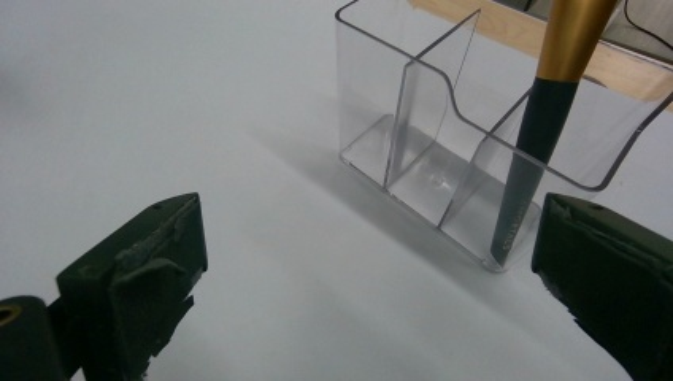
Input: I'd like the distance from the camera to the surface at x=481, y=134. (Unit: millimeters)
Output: 133 millimeters.
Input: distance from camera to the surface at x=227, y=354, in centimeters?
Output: 17.1 centimeters.
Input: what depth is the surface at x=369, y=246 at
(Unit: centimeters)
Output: 20.1 centimeters.
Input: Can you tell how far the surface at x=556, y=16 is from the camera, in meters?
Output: 0.132 meters.
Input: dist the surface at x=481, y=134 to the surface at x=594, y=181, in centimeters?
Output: 4.9 centimeters.
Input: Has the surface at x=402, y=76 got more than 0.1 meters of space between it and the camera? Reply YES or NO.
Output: YES.
